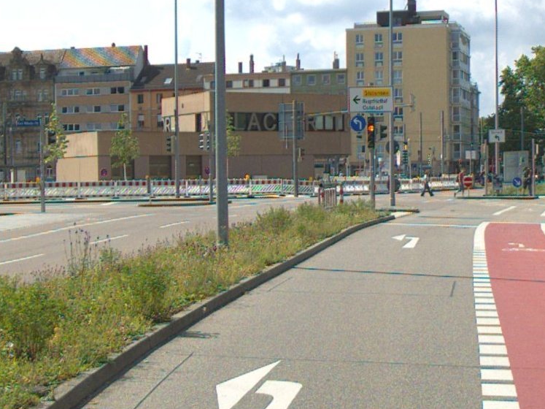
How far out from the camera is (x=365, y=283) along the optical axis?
16.8 metres

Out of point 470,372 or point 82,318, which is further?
point 82,318

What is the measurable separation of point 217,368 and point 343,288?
6.92m

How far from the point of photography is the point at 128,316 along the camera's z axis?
32.3ft

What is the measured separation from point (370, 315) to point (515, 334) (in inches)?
77.4

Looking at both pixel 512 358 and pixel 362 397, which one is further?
pixel 512 358

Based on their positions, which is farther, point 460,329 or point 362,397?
point 460,329

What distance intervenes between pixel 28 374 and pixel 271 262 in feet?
35.3

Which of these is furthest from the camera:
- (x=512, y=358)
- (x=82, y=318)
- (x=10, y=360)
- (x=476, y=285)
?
(x=476, y=285)

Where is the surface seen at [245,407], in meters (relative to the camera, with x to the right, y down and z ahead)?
(-0.18, 1.28, 7.80)

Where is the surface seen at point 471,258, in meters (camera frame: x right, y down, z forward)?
(3.65, 0.95, 21.52)

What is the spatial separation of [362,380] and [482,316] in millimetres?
4420

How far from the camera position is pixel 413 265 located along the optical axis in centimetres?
1985

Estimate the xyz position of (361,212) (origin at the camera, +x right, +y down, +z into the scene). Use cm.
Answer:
(263, 22, 3475)

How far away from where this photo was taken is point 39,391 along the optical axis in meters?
7.65

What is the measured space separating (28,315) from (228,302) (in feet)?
17.8

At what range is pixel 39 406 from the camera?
7.25 metres

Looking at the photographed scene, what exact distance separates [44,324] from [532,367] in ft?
12.9

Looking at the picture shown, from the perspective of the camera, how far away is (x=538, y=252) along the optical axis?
23334 millimetres

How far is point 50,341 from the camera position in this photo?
947 centimetres

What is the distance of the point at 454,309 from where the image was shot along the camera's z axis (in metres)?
13.9

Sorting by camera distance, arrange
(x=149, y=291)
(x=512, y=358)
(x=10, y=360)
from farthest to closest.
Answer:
(x=149, y=291) → (x=512, y=358) → (x=10, y=360)

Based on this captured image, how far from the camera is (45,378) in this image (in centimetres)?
803
